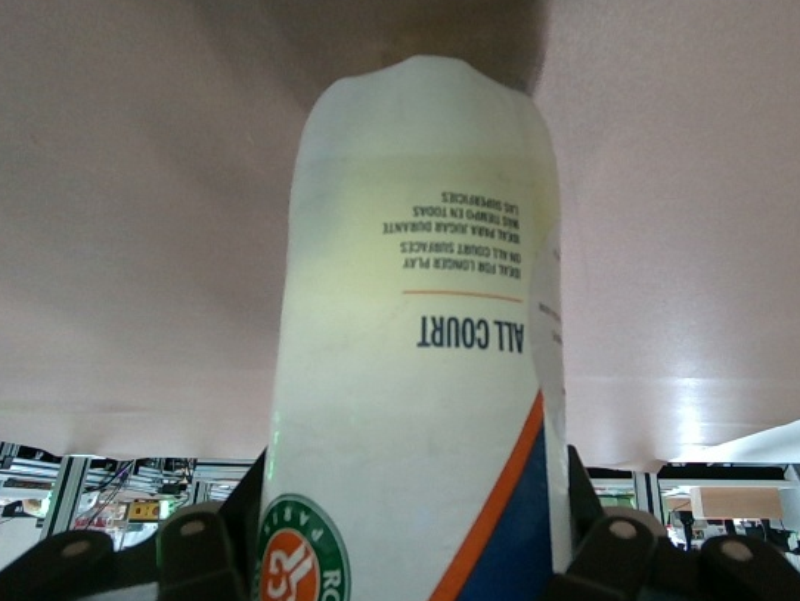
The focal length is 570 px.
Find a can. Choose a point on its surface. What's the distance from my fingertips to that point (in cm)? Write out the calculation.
Where the fingertips would meet: at (421, 487), depth ≈ 16.4 cm
Can: at (415, 399), depth ≈ 11.4 cm
Ahead = object depth − fingertip depth = 11.4 − 16.4 = -5.0 cm
Right of the fingertips ≈ 0.2 cm
Down from the fingertips ≈ -3.7 cm
Distance = √(ahead² + right² + down²) = √((-5.0)² + 0.2² + (-3.7)²) = 6.2 cm
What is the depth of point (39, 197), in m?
0.229
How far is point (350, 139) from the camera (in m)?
0.134
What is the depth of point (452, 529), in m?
0.108
